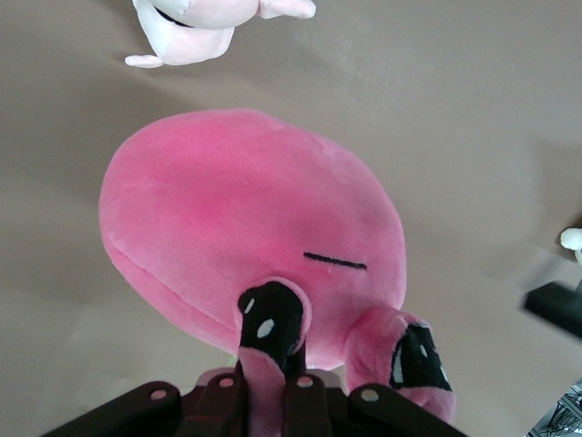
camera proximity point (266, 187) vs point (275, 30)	point (266, 187)
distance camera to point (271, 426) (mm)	112
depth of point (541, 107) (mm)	556
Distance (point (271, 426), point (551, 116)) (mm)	641
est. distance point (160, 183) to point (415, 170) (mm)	429
